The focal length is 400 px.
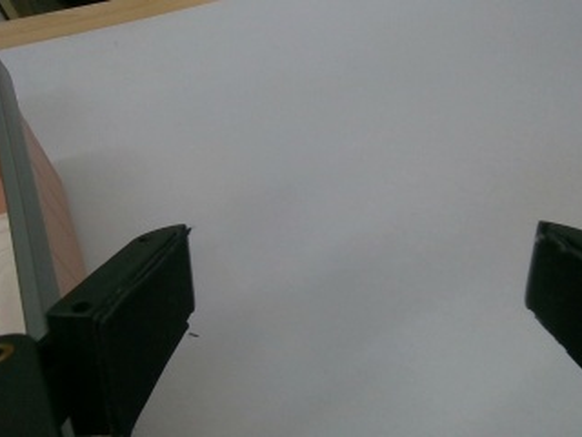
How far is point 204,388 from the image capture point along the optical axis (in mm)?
181

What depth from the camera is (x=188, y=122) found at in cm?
28.7

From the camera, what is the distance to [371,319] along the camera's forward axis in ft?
0.648

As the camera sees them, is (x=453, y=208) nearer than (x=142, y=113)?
Yes

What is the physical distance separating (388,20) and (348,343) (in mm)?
312

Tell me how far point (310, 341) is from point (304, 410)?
0.102ft

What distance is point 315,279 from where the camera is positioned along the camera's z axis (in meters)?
0.212

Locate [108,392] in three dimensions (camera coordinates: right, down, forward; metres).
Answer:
(-0.029, 0.028, 0.064)

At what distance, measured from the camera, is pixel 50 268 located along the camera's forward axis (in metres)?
0.126

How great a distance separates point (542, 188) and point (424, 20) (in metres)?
0.213

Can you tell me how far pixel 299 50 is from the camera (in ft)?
1.117

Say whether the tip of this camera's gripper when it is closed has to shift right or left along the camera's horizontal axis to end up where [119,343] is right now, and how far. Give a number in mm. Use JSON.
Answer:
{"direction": "left", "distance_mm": 45}

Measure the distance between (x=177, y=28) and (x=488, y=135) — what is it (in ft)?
0.927

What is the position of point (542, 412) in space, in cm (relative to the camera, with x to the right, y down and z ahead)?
(11.3, 8.7, 16.9)

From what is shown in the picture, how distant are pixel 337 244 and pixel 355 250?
1.1 cm

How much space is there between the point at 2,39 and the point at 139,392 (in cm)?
44.9

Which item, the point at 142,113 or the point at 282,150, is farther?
the point at 142,113

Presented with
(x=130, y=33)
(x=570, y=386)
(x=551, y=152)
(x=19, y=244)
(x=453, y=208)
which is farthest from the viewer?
(x=130, y=33)

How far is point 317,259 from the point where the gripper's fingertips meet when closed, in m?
0.107

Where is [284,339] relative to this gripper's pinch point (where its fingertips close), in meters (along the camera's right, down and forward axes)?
(-0.020, 0.051, 0.080)

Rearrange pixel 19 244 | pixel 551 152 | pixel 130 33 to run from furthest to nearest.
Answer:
pixel 130 33 → pixel 551 152 → pixel 19 244

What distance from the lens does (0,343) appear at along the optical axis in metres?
0.064

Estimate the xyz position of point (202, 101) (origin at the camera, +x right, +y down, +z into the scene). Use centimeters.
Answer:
(-6.6, -8.8, 30.1)

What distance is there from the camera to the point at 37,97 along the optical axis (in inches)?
12.05

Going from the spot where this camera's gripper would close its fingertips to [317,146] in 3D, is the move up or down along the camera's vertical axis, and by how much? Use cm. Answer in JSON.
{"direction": "up", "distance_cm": 5.7}

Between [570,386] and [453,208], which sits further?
[453,208]

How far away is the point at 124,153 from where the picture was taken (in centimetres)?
27.0
